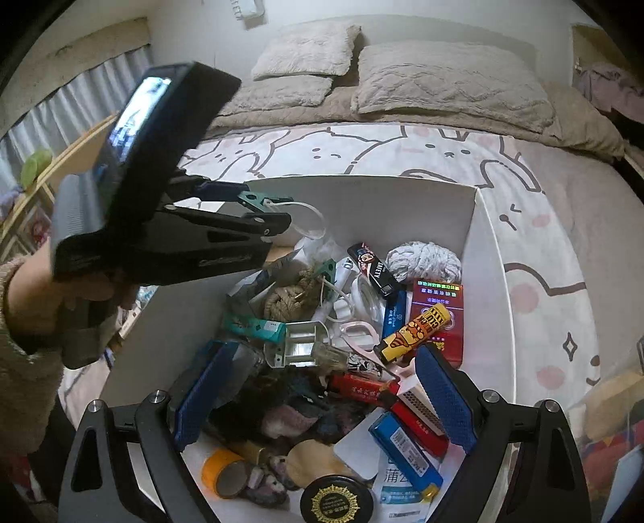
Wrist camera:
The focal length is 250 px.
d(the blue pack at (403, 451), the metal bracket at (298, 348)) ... 5.3 inches
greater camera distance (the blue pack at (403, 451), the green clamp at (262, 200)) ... The green clamp
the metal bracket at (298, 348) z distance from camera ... 9.0 inches
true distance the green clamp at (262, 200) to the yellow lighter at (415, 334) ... 7.1 inches
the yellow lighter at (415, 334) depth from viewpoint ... 7.9 inches
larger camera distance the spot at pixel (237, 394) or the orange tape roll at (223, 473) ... The spot at pixel (237, 394)
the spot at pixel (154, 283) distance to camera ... 3.9 inches
